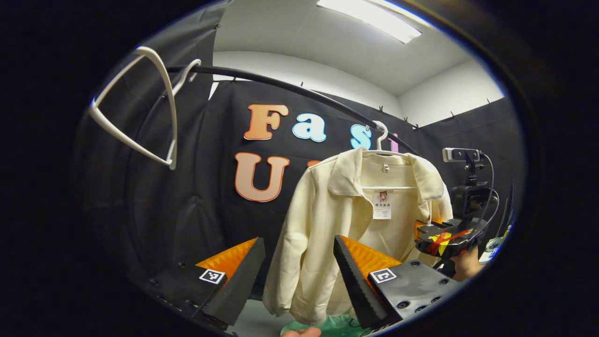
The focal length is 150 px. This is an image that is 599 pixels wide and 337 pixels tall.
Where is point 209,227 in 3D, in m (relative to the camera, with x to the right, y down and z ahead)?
(-0.536, 0.387, 0.717)

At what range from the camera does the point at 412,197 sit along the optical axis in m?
0.277

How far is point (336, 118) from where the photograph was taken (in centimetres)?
101.4

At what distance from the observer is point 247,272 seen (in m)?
0.082

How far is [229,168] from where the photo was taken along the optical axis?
0.851 meters

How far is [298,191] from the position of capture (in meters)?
0.379

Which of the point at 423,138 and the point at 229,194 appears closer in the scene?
the point at 229,194

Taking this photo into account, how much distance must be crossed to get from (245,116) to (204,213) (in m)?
0.749

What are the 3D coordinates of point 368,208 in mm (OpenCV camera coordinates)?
(155, 98, 302)

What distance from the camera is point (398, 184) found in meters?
0.301

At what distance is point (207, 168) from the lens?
795 millimetres

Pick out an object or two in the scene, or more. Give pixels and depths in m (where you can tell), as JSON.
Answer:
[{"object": "green hamper", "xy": [327, 324]}, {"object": "empty white hanger", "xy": [140, 103]}, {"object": "cream jacket", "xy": [327, 220], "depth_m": 0.327}, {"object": "black rail", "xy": [292, 85], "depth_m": 0.248}]

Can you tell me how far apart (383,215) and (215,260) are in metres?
0.335

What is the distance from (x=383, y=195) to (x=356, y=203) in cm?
6.9

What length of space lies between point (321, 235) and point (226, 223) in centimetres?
70.3

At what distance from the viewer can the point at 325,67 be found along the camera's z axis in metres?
1.670

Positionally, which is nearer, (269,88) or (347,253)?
(347,253)

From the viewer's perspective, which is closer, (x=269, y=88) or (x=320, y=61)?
(x=269, y=88)
